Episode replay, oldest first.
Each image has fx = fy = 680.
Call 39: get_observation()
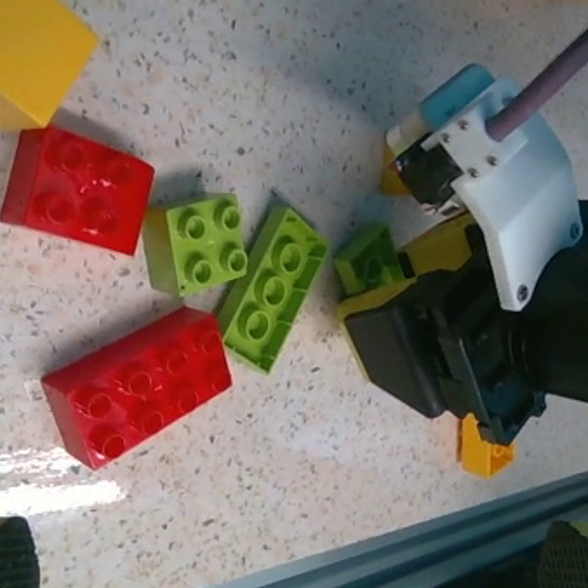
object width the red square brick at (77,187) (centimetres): 3
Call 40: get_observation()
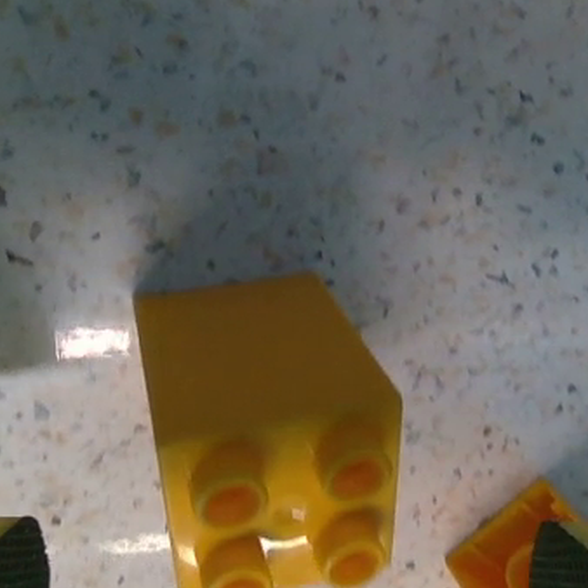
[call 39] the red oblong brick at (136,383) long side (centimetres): 6
